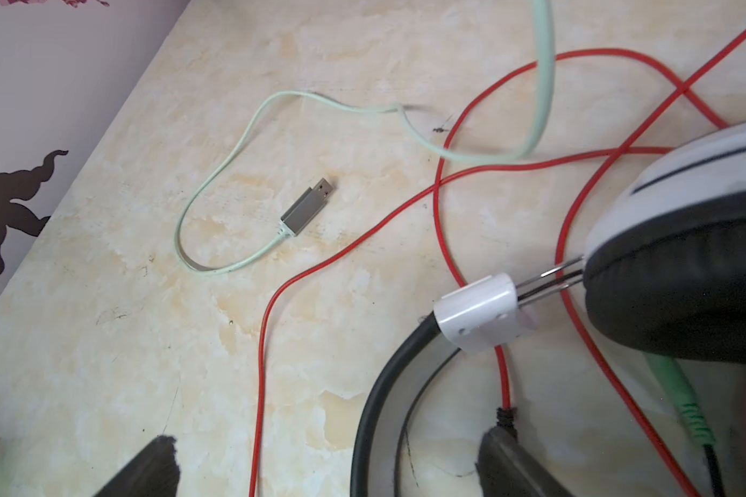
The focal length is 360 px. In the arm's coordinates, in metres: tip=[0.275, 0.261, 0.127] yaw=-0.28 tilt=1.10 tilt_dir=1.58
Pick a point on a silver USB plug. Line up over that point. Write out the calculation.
Silver USB plug: pixel (311, 200)
Where the gripper would land: (434, 466)
Error right in the image ≈ -0.063 m
Error up in the image ≈ 0.168 m
Image right, in the arm's axes = (cos(yaw), sin(yaw)) = (cos(-0.28), sin(-0.28)) = (0.961, -0.276)
Image up, in the arm's axes = (-sin(yaw), cos(yaw)) = (0.276, 0.961)
Move = error right · image right + error up · image up = -0.063 · (0.961, -0.276) + 0.168 · (0.276, 0.961) = (-0.014, 0.179) m
Target = tip + move = (0.275, 0.261) + (-0.014, 0.179) = (0.261, 0.440) m
Length of the move = √((-0.014)² + 0.179²) = 0.180 m
Lined up to begin with (within 0.02 m)? 0.180 ≥ 0.02, so no
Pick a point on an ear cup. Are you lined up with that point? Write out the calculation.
Ear cup: pixel (731, 281)
Where the gripper would land: (434, 466)
Error right in the image ≈ 0.102 m
Error up in the image ≈ 0.032 m
Image right, in the arm's axes = (cos(yaw), sin(yaw)) = (cos(-0.28), sin(-0.28)) = (0.961, -0.276)
Image up, in the arm's axes = (-sin(yaw), cos(yaw)) = (0.276, 0.961)
Move = error right · image right + error up · image up = 0.102 · (0.961, -0.276) + 0.032 · (0.276, 0.961) = (0.107, 0.003) m
Target = tip + move = (0.275, 0.261) + (0.107, 0.003) = (0.382, 0.264) m
Length of the move = √(0.107² + 0.003²) = 0.107 m
Lined up (within 0.02 m)? 0.107 ≥ 0.02, so no
